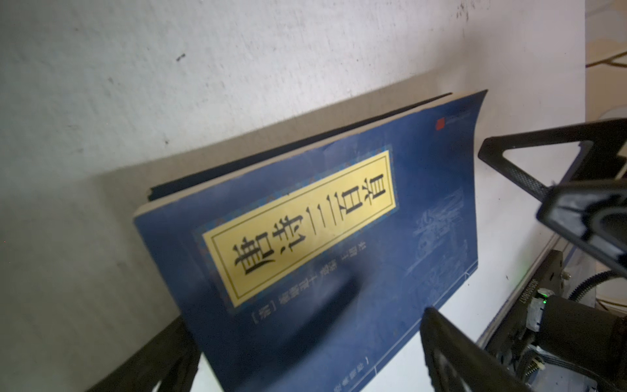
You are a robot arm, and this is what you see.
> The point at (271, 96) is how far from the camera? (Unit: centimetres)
10.0 cm from the camera.
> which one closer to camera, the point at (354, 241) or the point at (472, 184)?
That would be the point at (354, 241).
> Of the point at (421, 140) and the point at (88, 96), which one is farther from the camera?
The more distant is the point at (421, 140).
